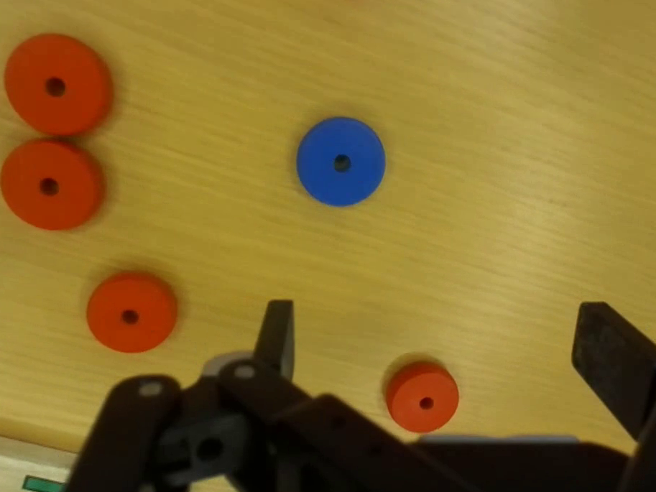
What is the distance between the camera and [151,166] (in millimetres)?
222

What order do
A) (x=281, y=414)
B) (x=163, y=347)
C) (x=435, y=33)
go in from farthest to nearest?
1. (x=163, y=347)
2. (x=435, y=33)
3. (x=281, y=414)

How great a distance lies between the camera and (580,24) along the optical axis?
22.6 centimetres

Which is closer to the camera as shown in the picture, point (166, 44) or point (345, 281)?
point (166, 44)

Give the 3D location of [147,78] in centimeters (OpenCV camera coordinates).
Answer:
(-7.2, -6.7, 21.1)

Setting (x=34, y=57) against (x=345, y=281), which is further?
(x=345, y=281)

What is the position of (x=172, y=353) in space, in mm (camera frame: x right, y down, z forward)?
(-73, 51, 249)

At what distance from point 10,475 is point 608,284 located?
304 millimetres

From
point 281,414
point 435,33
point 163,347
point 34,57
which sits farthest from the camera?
point 163,347

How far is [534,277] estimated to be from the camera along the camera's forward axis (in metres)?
0.261

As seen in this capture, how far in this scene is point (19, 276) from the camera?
0.228 metres

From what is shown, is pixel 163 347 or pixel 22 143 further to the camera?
pixel 163 347

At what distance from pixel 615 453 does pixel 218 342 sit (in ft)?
0.616

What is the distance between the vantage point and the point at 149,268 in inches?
9.25

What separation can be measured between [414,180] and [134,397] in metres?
0.166

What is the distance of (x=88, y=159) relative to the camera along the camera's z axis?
21.3 cm

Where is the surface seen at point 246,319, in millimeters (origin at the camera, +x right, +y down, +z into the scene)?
(-38, 35, 248)

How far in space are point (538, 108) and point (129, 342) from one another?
211 mm

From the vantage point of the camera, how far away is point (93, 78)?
20.2cm

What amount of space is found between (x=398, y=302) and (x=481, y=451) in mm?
163

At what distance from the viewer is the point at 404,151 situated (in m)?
0.233

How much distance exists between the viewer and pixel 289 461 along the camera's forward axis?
93 millimetres

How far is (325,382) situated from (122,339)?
9.8 centimetres
